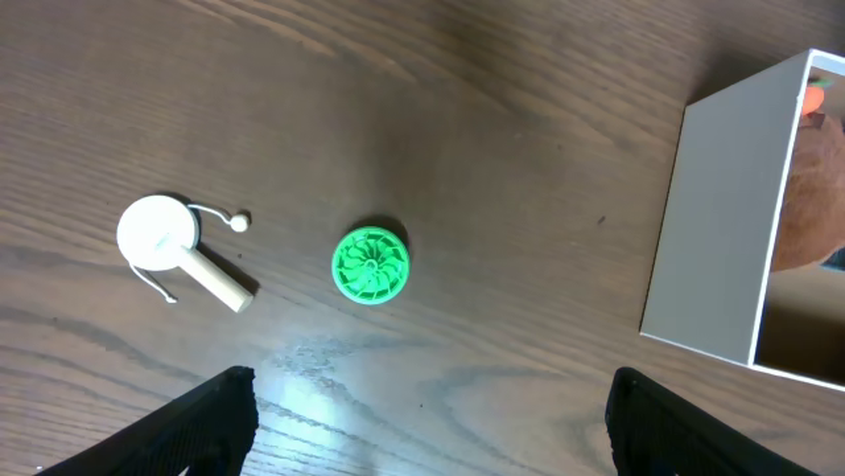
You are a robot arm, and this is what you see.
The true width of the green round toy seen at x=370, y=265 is 5 cm.
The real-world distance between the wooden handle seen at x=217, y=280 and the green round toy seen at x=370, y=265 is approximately 10 cm.
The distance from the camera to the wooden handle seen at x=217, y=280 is 28 cm.
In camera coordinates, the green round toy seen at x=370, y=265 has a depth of 29 cm.
